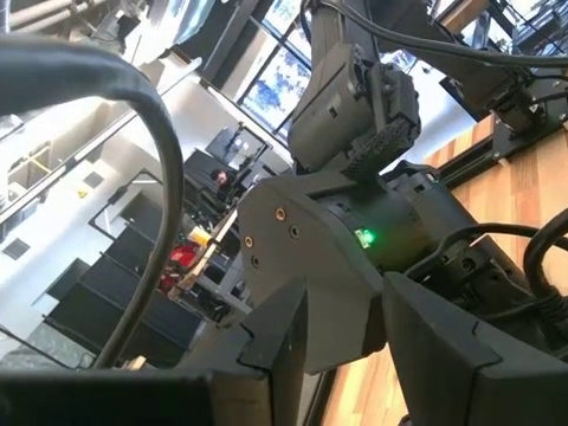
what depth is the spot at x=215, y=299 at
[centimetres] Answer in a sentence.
The distance between the lens and the spot at x=215, y=299 is 371.9 cm.

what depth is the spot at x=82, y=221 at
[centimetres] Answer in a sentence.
The distance between the lens and the spot at x=82, y=221 is 424.9 cm.

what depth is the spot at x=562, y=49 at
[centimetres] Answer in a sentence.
The distance between the lens and the spot at x=562, y=49 is 198.1 cm.

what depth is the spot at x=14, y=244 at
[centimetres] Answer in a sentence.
The distance between the lens and the spot at x=14, y=244 is 400.4 cm.

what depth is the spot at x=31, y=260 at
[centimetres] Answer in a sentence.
The distance between the lens and the spot at x=31, y=260 is 399.4 cm.

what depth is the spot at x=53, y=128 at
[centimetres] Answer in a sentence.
The distance between the lens and the spot at x=53, y=128 is 379.2 cm.

